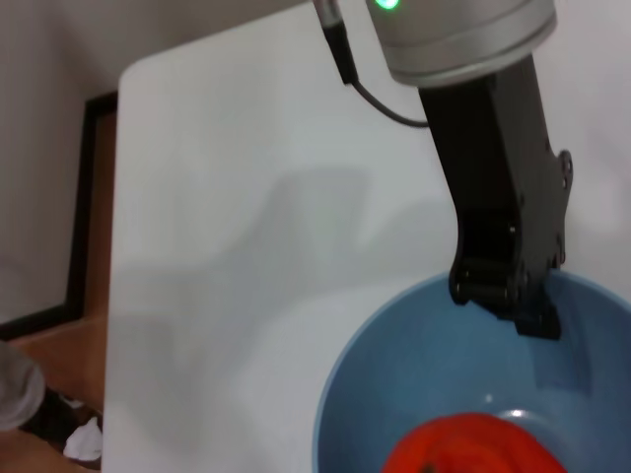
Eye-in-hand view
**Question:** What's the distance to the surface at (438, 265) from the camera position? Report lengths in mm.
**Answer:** Around 400 millimetres

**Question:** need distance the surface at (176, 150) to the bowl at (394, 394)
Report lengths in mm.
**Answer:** Around 319 millimetres

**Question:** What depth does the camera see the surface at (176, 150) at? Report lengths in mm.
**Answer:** Around 540 millimetres

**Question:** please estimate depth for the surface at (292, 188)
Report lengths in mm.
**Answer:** Around 476 millimetres

